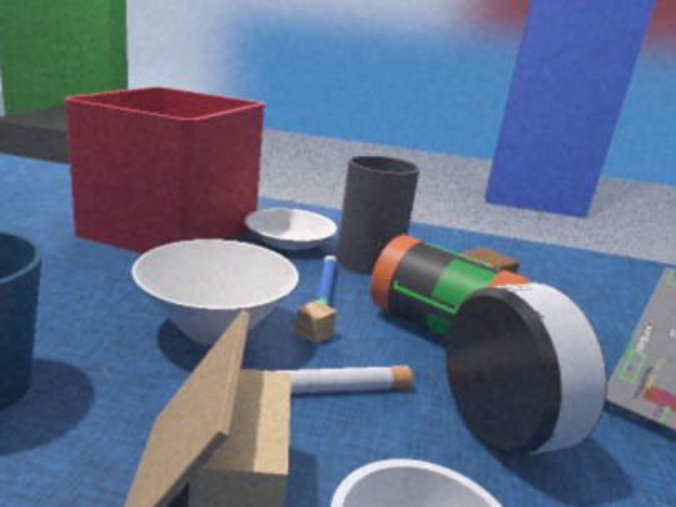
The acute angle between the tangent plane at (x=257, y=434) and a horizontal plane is 0°.
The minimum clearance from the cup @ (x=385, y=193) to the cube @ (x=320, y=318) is 10 cm.
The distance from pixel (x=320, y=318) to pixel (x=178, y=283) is 10 cm.
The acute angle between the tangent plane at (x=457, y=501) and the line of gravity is 5°.
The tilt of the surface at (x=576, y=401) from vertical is 13°.
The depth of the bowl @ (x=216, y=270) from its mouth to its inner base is 4 cm.
